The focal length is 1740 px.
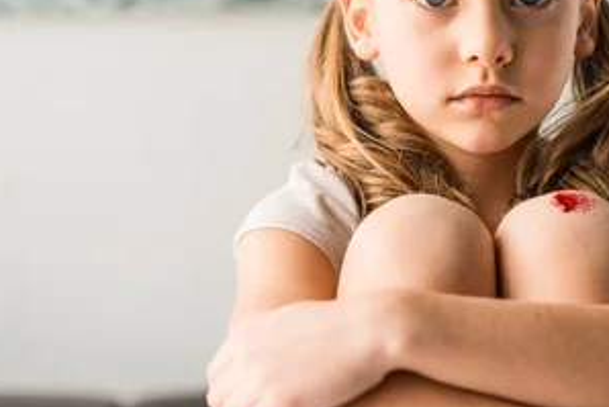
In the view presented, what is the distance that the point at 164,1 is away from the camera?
381 centimetres

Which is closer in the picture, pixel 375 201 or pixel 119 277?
pixel 375 201

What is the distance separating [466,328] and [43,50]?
2638 millimetres

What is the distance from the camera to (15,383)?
3881 millimetres

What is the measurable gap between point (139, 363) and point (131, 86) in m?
0.61

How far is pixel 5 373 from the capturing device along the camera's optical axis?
3.87 metres

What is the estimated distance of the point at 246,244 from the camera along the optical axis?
62.0 inches

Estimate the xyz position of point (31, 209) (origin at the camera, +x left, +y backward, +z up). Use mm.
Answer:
(599, -3821, -13)

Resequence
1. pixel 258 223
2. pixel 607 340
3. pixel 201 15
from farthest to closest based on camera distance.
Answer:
pixel 201 15 > pixel 258 223 > pixel 607 340

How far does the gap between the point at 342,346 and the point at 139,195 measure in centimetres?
254

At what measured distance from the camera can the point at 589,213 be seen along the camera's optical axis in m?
1.41

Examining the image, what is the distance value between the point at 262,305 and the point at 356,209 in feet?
0.58

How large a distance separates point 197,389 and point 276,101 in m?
0.65

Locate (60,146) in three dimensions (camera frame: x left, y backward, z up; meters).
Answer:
(0.54, -3.83, 0.13)

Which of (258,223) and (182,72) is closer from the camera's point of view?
(258,223)

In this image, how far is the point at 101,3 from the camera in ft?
12.5

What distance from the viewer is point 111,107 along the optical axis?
3824 mm

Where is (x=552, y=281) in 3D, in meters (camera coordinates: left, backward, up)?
(-0.20, -1.40, -0.06)

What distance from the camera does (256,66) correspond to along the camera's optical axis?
3827 mm

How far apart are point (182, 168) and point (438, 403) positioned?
2.53m

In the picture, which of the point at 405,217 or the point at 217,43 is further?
the point at 217,43

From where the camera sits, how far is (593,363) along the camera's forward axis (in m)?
1.32

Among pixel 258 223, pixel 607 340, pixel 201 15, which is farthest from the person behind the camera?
pixel 201 15
